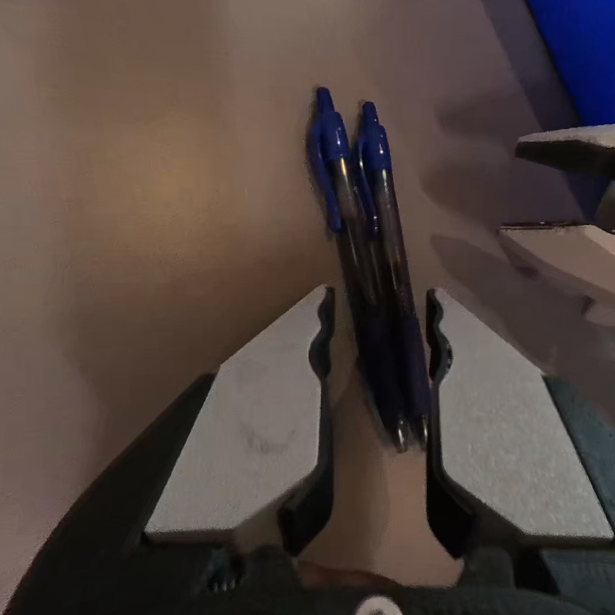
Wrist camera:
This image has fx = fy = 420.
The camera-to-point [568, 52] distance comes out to 22.3 centimetres.
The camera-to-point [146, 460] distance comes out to 7.9 centimetres.
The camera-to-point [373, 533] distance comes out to 15.5 centimetres.
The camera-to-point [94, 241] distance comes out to 14.0 centimetres.
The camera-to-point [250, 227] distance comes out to 15.6 centimetres.
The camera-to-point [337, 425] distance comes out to 15.7 centimetres.
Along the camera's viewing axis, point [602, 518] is 5.6 centimetres out.
